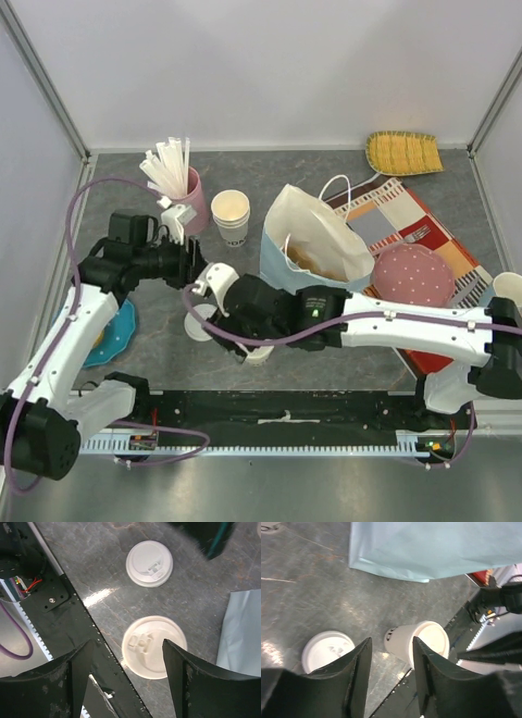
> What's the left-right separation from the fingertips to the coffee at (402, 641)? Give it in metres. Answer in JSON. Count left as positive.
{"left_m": -0.015}
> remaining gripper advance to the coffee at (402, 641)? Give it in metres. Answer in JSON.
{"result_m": 0.065}
